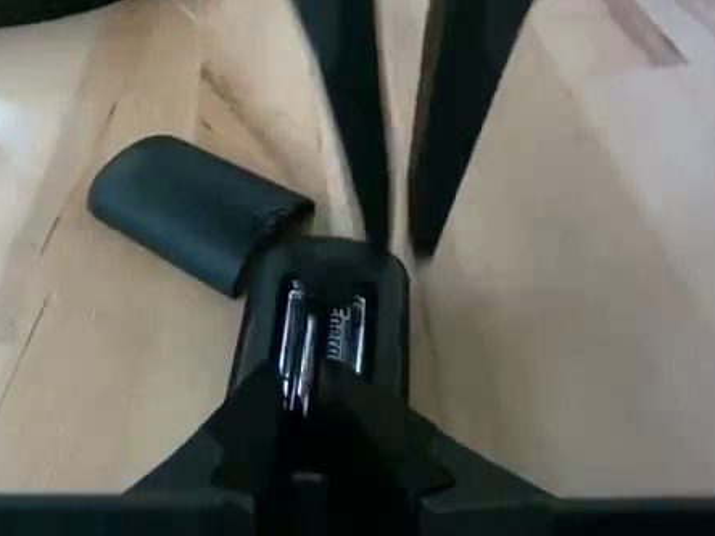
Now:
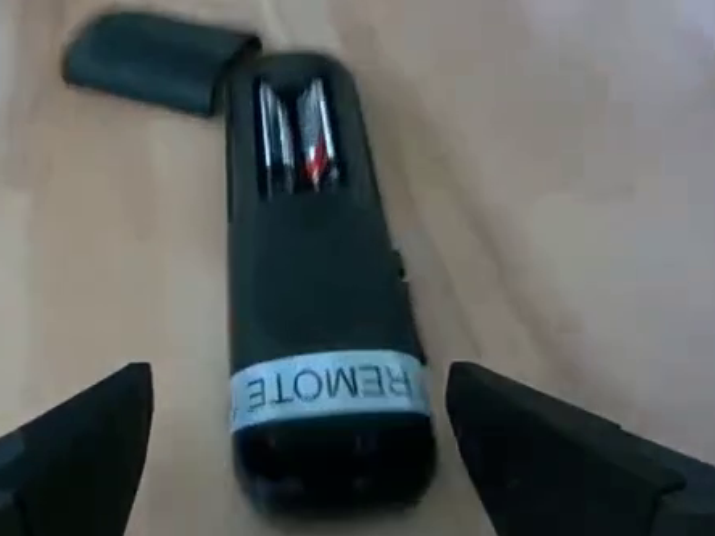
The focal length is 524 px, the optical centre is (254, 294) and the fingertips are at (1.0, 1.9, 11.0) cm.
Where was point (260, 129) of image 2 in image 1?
[278, 340]
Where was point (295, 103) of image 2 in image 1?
[327, 321]
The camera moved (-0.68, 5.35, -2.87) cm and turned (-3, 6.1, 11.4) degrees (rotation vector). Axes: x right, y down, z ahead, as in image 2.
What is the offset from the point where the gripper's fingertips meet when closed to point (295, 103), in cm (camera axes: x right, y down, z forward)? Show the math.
In image 1: (327, 321)
Lens distortion: small
With the camera's turn undone = (327, 321) rotated by (3, -6.1, -11.4) degrees = (272, 284)
Parallax in y = 284 − 103 = 181 px
Pixels from centre = 284 − 294 = -10 px
Depth = (focal length × move down − pixels from centre × move ahead) ÷ parallax = (524 × 5.35 − (-10) × (-2.87)) ÷ 181 = (2803.4 − 28.7) ÷ 181 = 2774.7 ÷ 181 = 15.3 cm
Right of the camera = (x − centre x) × depth ÷ focal length = (295 − 254) × 15.3 ÷ 524 = 1.2 cm
Down from the camera = (y − centre y) × depth ÷ focal length = (103 − 294) × 15.3 ÷ 524 = -5.6 cm
Offset = (right, down, depth) − fingertips = (1.2, -5.6, 15.3) − (1.0, 1.9, 11.0) = (0.2, -7.5, 4.3) cm
Would closing now pinch that exact spot? no
